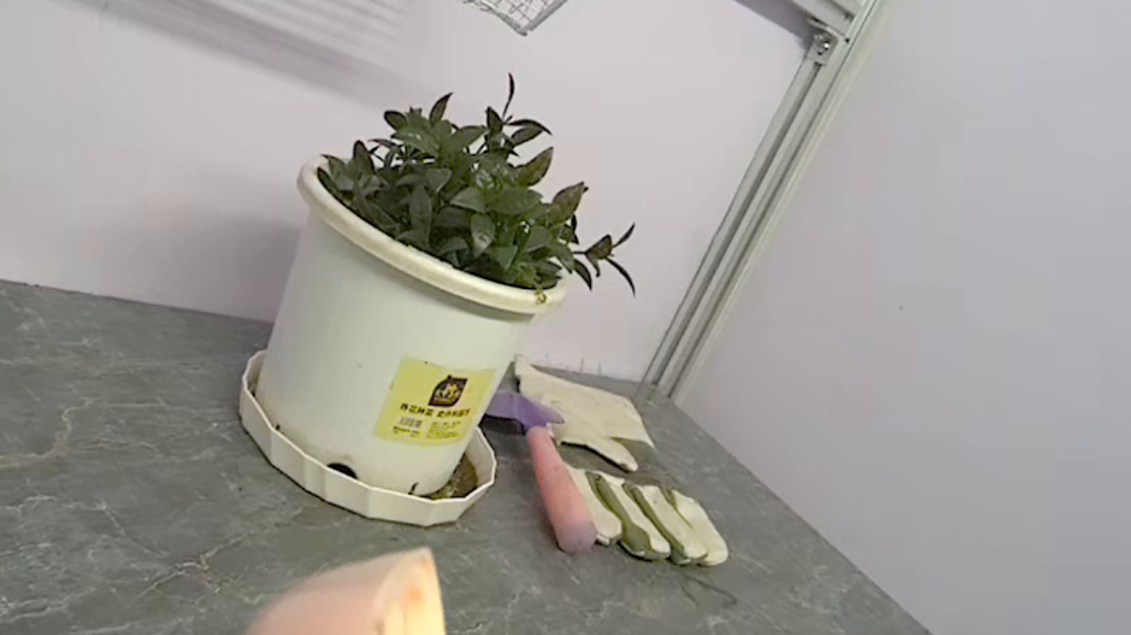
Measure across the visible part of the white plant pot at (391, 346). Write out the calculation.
True size ≈ 13.2 cm
Edge pixels: (319, 462), (423, 252)
Apparent size = sqrt((423 - 319)^2 + (462 - 252)^2) = 234 px
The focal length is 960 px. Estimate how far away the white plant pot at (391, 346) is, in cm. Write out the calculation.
Distance from the camera = focal length * true size / apparent size = 960 * 13.2 / 234 = 54.2 cm
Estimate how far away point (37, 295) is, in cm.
58.4
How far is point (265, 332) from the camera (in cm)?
68.6
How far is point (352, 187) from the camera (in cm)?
54.6
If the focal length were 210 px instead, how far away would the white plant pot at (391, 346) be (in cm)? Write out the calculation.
Distance from the camera = focal length * true size / apparent size = 210 * 13.2 / 234 = 11.8 cm
